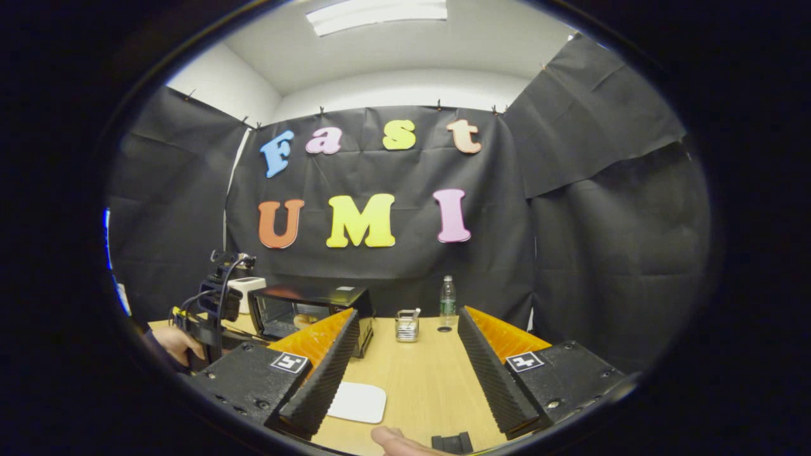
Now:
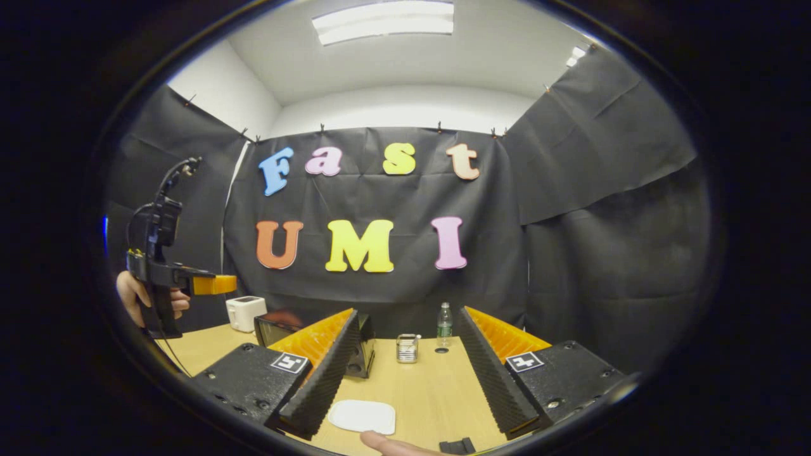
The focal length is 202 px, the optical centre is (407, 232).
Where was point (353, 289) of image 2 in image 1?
[354, 265]
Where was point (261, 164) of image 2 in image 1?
[262, 148]
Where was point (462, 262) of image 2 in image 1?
[466, 235]
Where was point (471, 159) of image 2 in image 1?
[472, 134]
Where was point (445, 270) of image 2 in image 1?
[448, 244]
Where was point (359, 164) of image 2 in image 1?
[359, 142]
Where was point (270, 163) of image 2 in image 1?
[271, 146]
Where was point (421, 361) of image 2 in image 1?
[422, 340]
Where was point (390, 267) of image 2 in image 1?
[392, 241]
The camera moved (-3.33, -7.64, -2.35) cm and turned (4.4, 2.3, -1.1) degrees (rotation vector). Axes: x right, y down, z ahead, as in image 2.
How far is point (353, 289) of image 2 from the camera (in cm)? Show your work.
Match in image 1: (354, 265)
Lens distortion: too large to triangulate
Estimated depth ≈ 98.7 cm
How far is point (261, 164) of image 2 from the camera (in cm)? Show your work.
Match in image 1: (262, 148)
Lens distortion: too large to triangulate
Estimated depth ≈ 110.9 cm
